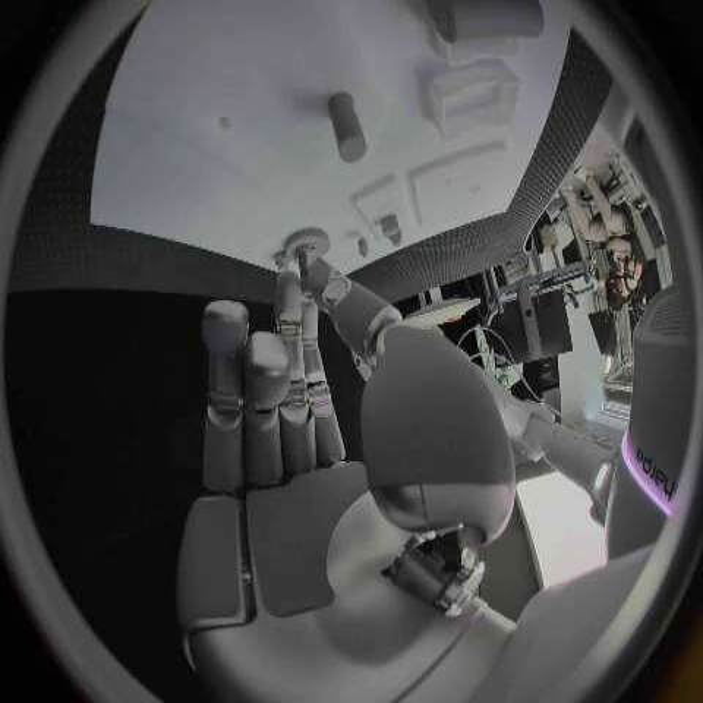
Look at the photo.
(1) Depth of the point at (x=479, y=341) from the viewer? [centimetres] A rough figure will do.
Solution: 219 cm
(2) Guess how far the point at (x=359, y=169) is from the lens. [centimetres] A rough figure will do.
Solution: 16 cm
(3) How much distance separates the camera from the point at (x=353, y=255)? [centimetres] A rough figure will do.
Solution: 32 cm
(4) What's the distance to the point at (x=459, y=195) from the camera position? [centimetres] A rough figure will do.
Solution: 20 cm
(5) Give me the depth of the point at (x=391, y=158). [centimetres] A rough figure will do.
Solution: 15 cm
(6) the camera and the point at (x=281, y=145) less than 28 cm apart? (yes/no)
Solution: yes
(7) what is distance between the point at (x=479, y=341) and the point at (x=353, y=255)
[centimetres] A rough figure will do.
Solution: 253 cm
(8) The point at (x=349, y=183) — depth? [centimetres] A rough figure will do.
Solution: 17 cm
